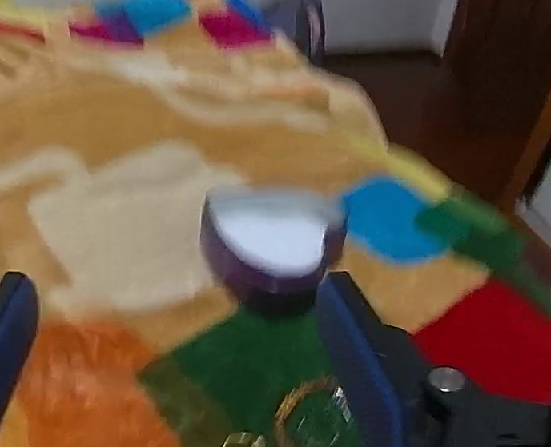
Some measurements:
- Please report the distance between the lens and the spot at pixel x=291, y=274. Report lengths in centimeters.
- Roughly 29.0 centimeters from the viewpoint.
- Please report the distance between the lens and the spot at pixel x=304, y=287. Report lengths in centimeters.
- Roughly 29.5 centimeters from the viewpoint.
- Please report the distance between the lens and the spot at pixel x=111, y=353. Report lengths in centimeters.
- Roughly 26.1 centimeters from the viewpoint.
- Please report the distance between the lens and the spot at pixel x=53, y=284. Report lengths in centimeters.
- Roughly 29.0 centimeters from the viewpoint.
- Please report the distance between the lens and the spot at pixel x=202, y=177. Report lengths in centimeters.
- Roughly 40.4 centimeters from the viewpoint.
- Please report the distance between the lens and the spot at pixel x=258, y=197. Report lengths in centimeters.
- Roughly 36.1 centimeters from the viewpoint.
